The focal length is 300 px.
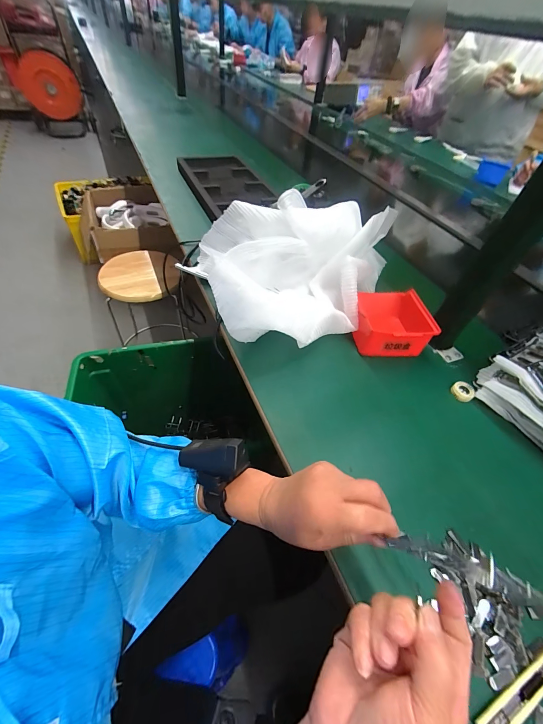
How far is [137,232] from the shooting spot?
1.316 metres

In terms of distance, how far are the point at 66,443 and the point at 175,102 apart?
1969 mm

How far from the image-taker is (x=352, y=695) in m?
0.188

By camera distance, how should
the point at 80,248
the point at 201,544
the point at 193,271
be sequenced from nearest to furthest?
the point at 201,544 < the point at 193,271 < the point at 80,248

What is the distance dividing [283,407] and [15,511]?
0.302 meters

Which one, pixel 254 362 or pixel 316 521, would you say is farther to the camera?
pixel 254 362

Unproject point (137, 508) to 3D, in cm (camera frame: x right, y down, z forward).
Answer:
(-14.6, 16.0, 32.4)

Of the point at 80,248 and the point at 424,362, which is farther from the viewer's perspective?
the point at 80,248

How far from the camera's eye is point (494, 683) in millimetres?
272

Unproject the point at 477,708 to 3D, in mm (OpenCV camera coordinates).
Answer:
(181, 305, 262)

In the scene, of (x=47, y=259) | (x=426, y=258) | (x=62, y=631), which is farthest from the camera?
(x=426, y=258)

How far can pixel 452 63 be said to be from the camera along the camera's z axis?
1688mm

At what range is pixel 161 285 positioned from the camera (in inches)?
42.23

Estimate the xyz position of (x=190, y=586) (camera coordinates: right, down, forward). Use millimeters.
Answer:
(-147, 409, 542)

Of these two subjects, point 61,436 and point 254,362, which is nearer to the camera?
point 61,436

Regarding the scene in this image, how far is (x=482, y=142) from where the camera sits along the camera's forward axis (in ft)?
5.737

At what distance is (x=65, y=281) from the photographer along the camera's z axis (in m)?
2.003

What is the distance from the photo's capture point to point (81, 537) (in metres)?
0.279

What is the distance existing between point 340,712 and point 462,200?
6.071 feet

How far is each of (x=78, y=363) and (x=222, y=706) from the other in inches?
25.20

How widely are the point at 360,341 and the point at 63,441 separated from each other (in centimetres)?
42.7

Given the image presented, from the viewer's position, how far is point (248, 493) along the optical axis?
0.308 m

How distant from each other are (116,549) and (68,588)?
0.199 m
